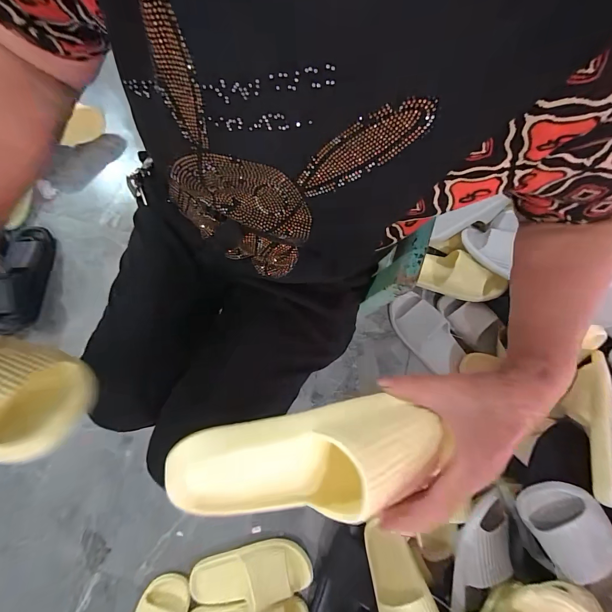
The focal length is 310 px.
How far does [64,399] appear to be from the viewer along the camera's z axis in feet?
0.906

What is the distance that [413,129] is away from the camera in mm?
195

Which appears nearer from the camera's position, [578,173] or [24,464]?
[578,173]

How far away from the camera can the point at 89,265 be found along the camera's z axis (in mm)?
887

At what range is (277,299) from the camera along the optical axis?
40.1 centimetres

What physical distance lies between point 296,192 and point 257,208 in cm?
4.4

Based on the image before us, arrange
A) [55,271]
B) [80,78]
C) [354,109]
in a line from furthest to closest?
1. [55,271]
2. [80,78]
3. [354,109]

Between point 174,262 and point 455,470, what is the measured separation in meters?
0.387

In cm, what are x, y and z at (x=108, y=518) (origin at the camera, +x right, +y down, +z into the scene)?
(-47.0, 50.5, 74.1)

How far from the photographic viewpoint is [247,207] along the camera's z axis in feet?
0.943

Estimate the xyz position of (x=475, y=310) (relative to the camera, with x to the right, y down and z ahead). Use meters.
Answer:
(0.420, 0.012, 0.775)

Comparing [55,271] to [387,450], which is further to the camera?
[55,271]

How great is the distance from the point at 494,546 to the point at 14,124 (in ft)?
2.967

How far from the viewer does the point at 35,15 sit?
0.228 m

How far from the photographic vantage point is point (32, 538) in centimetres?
74.3

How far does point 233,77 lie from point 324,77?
0.056 meters

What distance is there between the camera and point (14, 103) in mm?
296

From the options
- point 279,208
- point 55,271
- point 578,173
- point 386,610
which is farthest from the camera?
point 55,271

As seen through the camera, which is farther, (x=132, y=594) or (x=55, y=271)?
(x=55, y=271)

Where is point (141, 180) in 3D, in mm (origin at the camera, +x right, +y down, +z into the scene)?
(-237, -181, 450)

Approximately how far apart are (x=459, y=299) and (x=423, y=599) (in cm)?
61.8

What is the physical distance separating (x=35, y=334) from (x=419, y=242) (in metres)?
1.029

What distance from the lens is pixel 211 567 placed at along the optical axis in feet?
2.350
